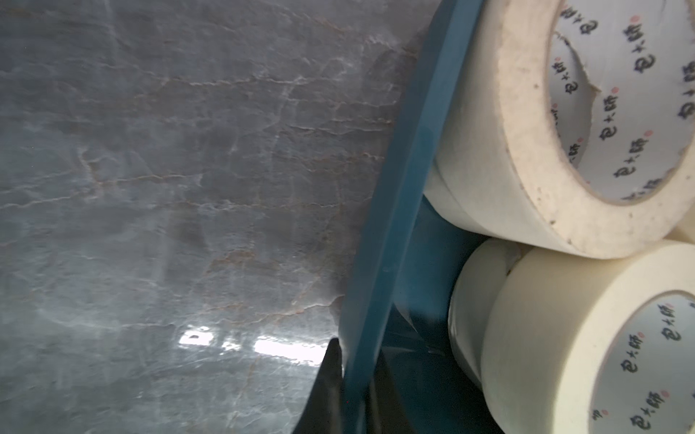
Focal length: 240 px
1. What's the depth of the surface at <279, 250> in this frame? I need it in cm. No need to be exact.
14 cm
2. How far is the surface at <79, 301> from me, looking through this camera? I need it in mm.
118 mm
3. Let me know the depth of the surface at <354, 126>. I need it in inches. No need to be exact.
6 in
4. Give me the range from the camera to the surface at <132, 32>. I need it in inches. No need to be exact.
4 in
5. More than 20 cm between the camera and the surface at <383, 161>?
no
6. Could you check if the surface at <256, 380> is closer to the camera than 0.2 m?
yes
